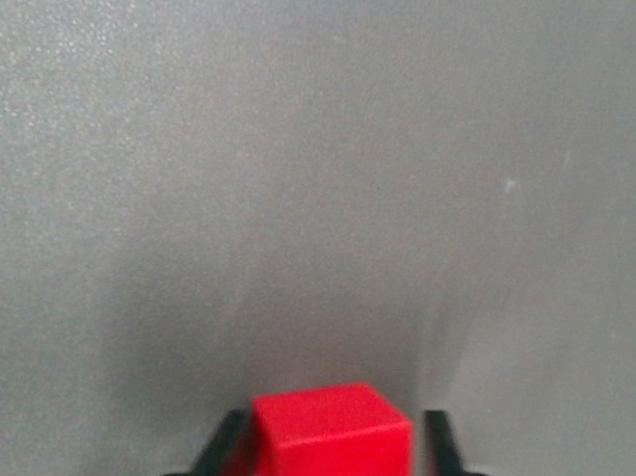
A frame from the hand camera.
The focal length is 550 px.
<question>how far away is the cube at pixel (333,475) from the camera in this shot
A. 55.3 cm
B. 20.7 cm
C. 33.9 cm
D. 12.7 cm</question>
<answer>D</answer>
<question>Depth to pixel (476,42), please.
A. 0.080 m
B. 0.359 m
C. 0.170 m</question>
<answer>C</answer>
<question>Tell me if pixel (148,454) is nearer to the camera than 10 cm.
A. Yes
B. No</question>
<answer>B</answer>
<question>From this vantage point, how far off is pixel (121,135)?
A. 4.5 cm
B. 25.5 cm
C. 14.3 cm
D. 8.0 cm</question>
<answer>C</answer>
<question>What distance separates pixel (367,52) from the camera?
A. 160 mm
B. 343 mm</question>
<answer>A</answer>
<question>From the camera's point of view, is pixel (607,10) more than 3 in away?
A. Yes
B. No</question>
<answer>A</answer>
